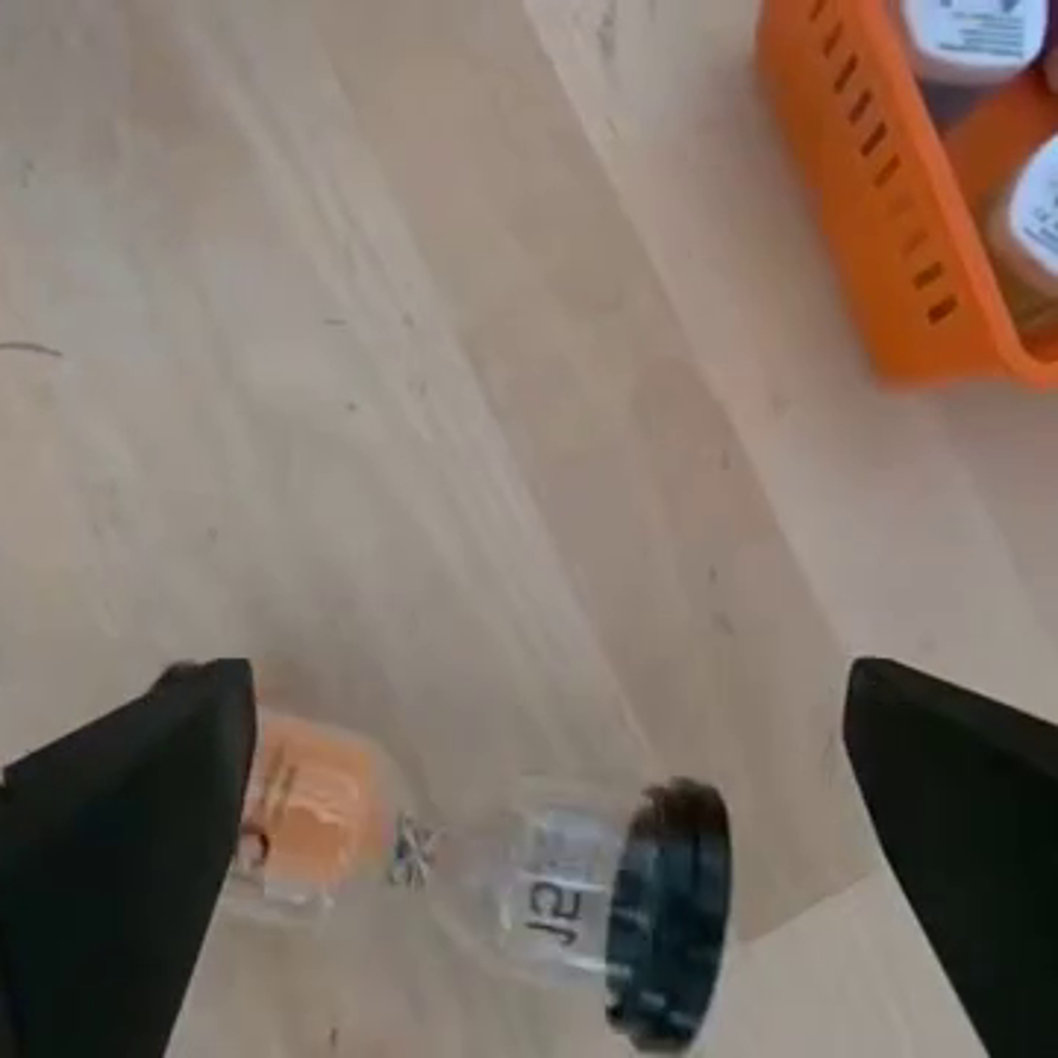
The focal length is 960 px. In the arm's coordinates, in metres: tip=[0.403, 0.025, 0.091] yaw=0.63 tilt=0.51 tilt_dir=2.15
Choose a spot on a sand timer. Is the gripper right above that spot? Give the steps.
Sand timer: pixel (574, 853)
Going straight down, the gripper lands at: (486, 687)
Gap right in the picture ≈ 0.015 m
Gap up in the picture ≈ -0.032 m
Picture right, in the arm's axes = (cos(yaw), sin(yaw)) = (cos(0.63), sin(0.63)) = (0.808, 0.589)
Picture up, in the arm's axes = (-sin(yaw), cos(yaw)) = (-0.589, 0.808)
Move = gap right * picture right + gap up * picture up = 0.015 * (0.808, 0.589) + (-0.032) * (-0.589, 0.808) = (0.031, -0.017) m
Target = tip + move = (0.403, 0.025) + (0.031, -0.017) = (0.434, 0.008) m
Distance to move = sqrt(0.031^2 + (-0.017)^2) = 0.035 m
Lined up (within 0.02 m)? 0.035 >= 0.02, so no
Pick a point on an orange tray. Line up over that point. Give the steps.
Orange tray: pixel (900, 177)
Going straight down, the gripper lands at: (486, 687)
Gap right in the picture ≈ 0.077 m
Gap up in the picture ≈ 0.096 m
Picture right, in the arm's axes = (cos(yaw), sin(yaw)) = (cos(0.63), sin(0.63)) = (0.808, 0.589)
Picture up, in the arm's axes = (-sin(yaw), cos(yaw)) = (-0.589, 0.808)
Move = gap right * picture right + gap up * picture up = 0.077 * (0.808, 0.589) + 0.096 * (-0.589, 0.808) = (0.006, 0.123) m
Target = tip + move = (0.403, 0.025) + (0.006, 0.123) = (0.409, 0.148) m
Distance to move = sqrt(0.006^2 + 0.123^2) = 0.123 m
Already lined up (within 0.02 m)? 0.123 >= 0.02, so no
